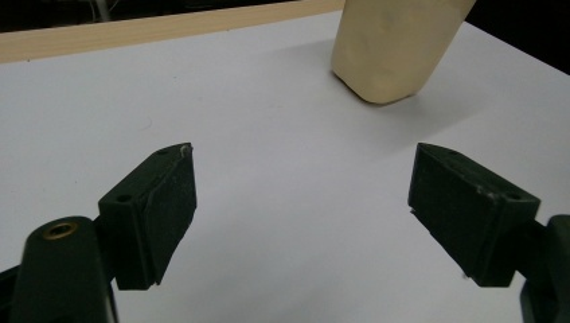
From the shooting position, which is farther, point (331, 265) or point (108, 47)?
point (108, 47)

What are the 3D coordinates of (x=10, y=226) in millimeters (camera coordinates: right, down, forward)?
(-157, 37, 166)

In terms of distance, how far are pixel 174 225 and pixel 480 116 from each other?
1.093ft

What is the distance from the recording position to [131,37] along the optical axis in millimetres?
351

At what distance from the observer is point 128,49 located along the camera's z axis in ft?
0.979

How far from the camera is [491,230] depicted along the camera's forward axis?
0.071 m

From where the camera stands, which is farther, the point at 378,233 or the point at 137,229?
the point at 378,233

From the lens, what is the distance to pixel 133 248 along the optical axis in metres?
0.070

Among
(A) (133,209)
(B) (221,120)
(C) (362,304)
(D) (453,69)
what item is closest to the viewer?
(A) (133,209)

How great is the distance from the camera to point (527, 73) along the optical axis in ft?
1.284

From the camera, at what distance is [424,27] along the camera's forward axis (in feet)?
0.743

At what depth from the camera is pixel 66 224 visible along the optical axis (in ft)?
0.225

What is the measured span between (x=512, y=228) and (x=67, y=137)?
261mm

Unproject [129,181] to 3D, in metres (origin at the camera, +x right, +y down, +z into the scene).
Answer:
(-0.041, 0.005, 0.077)

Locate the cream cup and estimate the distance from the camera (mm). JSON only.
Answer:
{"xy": [393, 46], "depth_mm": 239}

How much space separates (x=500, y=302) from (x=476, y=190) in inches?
6.08

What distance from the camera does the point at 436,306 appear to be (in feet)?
0.560

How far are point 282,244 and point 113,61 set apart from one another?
244 mm
